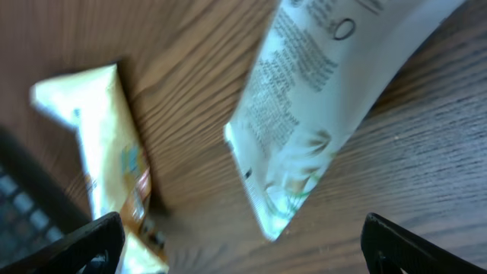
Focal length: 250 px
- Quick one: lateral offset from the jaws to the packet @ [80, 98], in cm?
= left by 11.8
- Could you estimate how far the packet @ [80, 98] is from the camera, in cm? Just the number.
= 17.9
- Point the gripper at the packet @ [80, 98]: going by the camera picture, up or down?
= up
